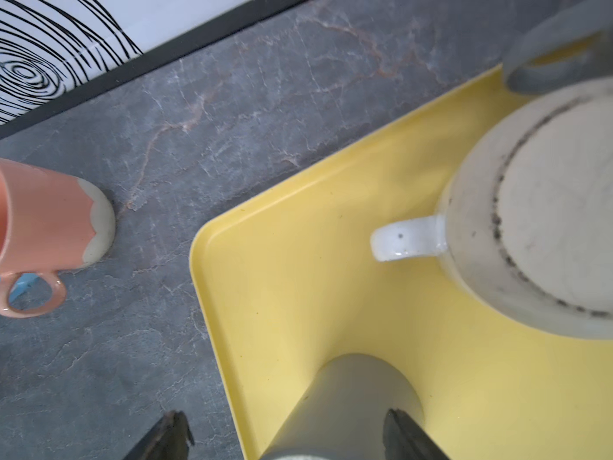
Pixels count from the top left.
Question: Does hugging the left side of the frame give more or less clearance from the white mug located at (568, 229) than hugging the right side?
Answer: More.

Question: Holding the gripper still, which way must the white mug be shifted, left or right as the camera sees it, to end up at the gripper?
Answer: Left.

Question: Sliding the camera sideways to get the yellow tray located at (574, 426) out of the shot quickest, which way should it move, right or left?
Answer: Left.

